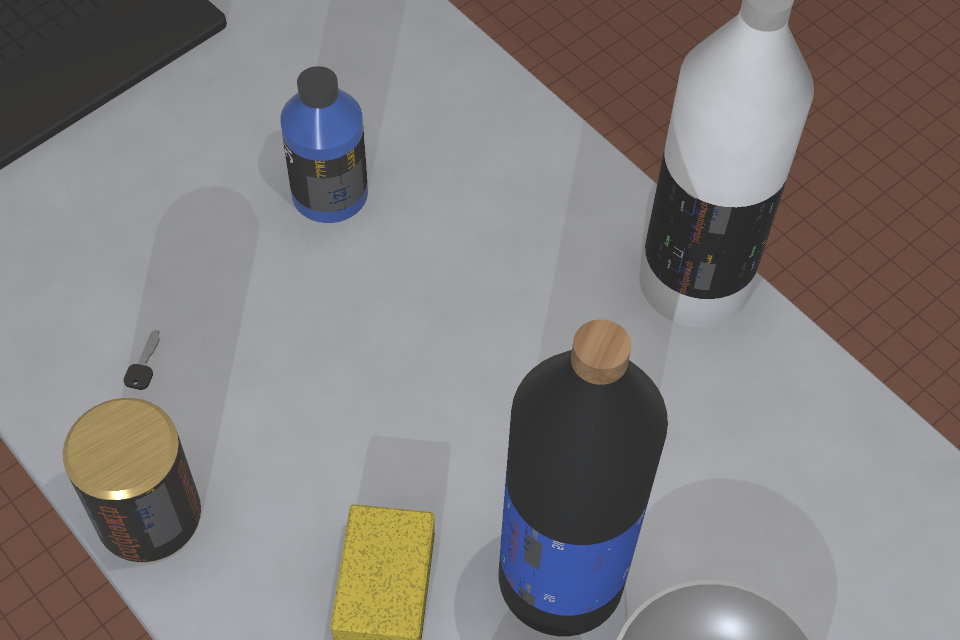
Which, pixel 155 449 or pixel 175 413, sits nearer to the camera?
pixel 155 449

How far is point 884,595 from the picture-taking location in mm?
996

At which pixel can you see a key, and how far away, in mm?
[141, 368], 1078 mm

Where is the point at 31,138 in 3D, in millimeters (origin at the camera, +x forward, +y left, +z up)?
(1183, 370, 150)

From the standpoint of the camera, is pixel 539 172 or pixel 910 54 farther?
pixel 910 54

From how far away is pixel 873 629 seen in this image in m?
0.98

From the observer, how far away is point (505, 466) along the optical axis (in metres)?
1.04

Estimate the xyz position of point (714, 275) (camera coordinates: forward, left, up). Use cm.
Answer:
(105.0, -17.2, 3.3)

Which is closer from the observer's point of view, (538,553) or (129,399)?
(538,553)

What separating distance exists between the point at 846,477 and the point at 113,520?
518 mm

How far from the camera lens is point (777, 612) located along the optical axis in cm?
94.5

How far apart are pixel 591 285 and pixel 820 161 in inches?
47.93

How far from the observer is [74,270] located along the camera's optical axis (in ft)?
3.70

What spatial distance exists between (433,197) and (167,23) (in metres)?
0.29

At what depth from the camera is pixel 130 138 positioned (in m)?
1.20

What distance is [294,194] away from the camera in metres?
1.15

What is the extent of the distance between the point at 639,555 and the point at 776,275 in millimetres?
1186

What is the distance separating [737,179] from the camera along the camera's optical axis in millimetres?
954
